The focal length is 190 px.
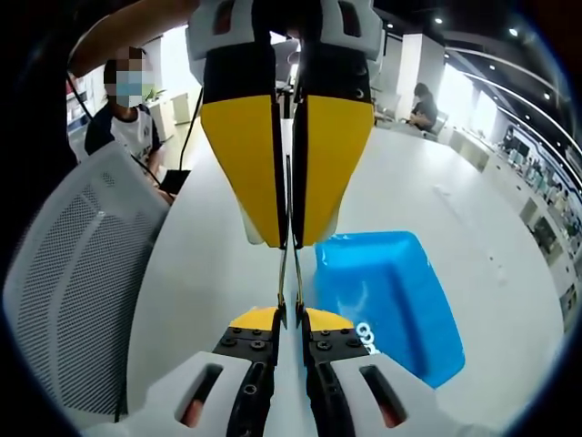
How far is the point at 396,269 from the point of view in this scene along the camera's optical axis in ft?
0.686

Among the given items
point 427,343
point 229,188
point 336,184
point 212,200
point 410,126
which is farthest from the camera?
point 410,126

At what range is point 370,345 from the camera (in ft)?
0.482

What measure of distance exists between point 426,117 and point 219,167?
89.44 inches

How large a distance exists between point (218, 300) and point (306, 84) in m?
0.201

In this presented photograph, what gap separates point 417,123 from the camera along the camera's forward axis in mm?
1599

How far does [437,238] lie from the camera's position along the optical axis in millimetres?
259

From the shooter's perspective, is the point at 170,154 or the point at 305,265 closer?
the point at 305,265

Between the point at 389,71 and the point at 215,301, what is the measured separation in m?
4.215

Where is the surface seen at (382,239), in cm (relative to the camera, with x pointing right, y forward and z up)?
(9.6, 19.1, -1.8)

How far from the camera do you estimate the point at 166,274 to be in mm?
195

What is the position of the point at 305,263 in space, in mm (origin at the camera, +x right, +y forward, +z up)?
(14, 223, -48)

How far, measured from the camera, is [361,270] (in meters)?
0.211

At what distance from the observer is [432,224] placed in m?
0.285

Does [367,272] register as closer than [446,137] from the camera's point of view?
Yes

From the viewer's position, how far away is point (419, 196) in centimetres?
34.6

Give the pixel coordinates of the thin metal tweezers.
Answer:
(282, 276)

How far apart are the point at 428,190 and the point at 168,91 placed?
15.334 ft
